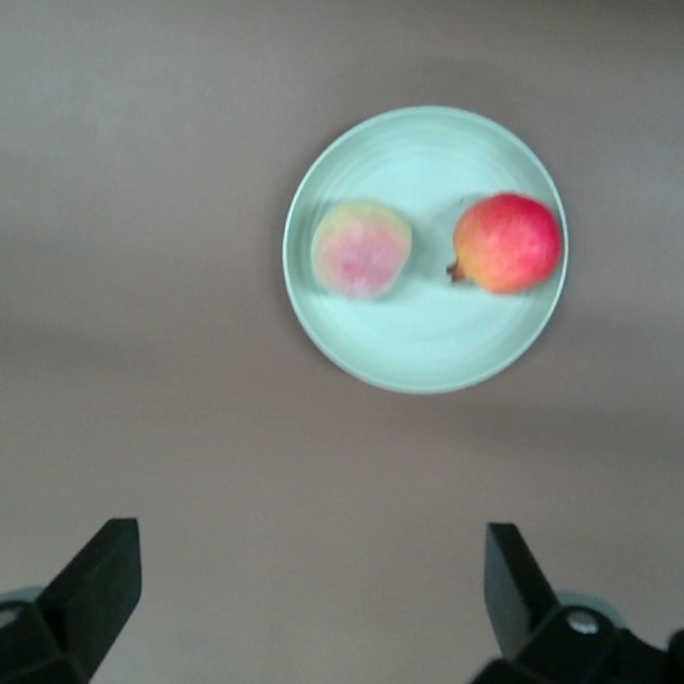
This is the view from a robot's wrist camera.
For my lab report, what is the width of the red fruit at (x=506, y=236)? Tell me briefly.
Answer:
Just about 78 mm.
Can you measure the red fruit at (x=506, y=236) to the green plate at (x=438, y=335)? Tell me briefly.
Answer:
About 118 mm apart.
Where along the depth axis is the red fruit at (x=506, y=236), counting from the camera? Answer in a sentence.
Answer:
It's roughly 415 mm from the lens.
